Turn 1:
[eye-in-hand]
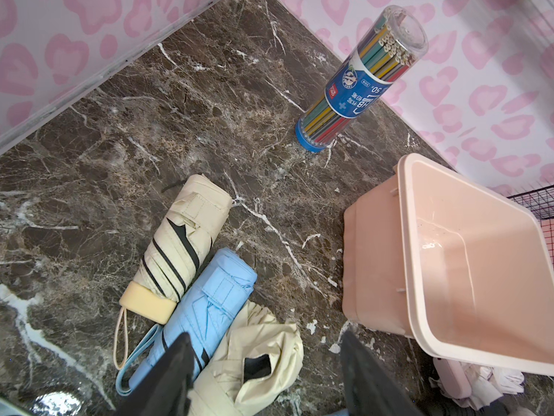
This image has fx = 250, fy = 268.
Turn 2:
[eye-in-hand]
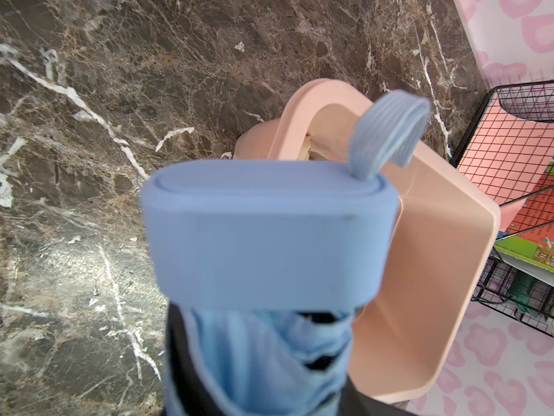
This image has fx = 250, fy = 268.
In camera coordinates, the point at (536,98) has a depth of 451 mm.
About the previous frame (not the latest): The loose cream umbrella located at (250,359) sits 240 mm from the camera.
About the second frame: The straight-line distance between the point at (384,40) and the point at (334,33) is 84 mm.
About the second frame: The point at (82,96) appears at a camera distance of 194 mm.
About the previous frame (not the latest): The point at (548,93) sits 482 mm from the camera.
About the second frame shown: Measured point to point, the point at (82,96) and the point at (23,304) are 176 mm apart.
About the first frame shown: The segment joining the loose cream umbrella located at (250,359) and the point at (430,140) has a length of 644 mm.
